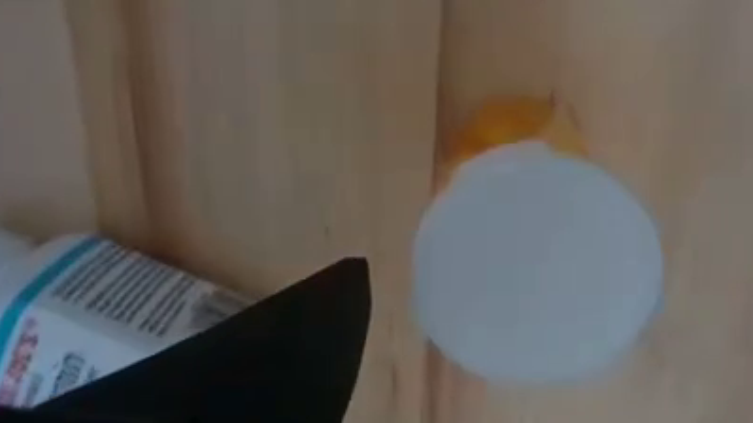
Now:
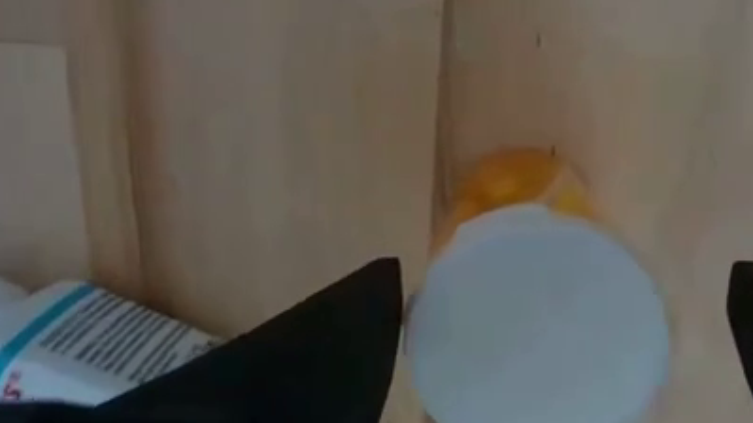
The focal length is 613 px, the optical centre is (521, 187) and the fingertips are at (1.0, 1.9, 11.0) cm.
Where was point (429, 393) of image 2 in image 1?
[431, 323]
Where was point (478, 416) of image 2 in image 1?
[477, 344]
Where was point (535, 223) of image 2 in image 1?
[532, 161]
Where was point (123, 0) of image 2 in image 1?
out of view
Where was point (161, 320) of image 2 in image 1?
[167, 271]
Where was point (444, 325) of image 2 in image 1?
[443, 262]
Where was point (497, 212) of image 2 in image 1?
[496, 151]
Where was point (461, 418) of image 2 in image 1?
[460, 345]
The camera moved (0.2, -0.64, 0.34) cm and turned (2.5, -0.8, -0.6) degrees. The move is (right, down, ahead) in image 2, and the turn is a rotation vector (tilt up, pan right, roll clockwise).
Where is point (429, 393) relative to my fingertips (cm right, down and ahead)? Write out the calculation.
Same point in image 1: (431, 323)
Lens distortion: small
Without the rotation = (431, 323) rotated by (-2.5, 0.8, 0.6) degrees = (437, 350)
Shift in y = 350 - 393 = -43 px
Pixels from centre = 350 - 187 = 163 px
Depth = (focal length * move down - pixels from centre * move ahead) / shift = (613 * (-0.64) - 163 * 0.34) / (-43) = (-392.32 - 55.42) / (-43) = -447.74 / (-43) = 10.4 cm
Right of the camera = (x - centre x) * depth / focal length = (429 - 521) * 10.4 / 613 = -1.6 cm
Down from the camera = (y - centre y) * depth / focal length = (393 - 187) * 10.4 / 613 = 3.5 cm
Offset = (right, down, depth) - fingertips = (-1.6, 3.5, 10.4) - (1.0, 1.9, 11.0) = (-2.6, 1.6, -0.6) cm
Between the fingers? maybe
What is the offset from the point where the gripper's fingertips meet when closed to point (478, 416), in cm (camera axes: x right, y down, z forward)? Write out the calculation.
Same point in image 1: (477, 344)
Lens distortion: small
Without the rotation = (477, 344) rotated by (-2.5, 0.8, 0.6) degrees = (483, 372)
Shift in y = 372 - 416 = -44 px
Pixels from centre = 372 - 187 = 185 px
Depth = (focal length * move down - pixels from centre * move ahead) / shift = (613 * (-0.64) - 185 * 0.34) / (-44) = (-392.32 - 62.9) / (-44) = -455.22 / (-44) = 10.3 cm
Right of the camera = (x - centre x) * depth / focal length = (478 - 521) * 10.3 / 613 = -0.7 cm
Down from the camera = (y - centre y) * depth / focal length = (416 - 187) * 10.3 / 613 = 3.8 cm
Offset = (right, down, depth) - fingertips = (-0.7, 3.8, 10.3) - (1.0, 1.9, 11.0) = (-1.7, 1.9, -0.7) cm
Between the fingers? maybe
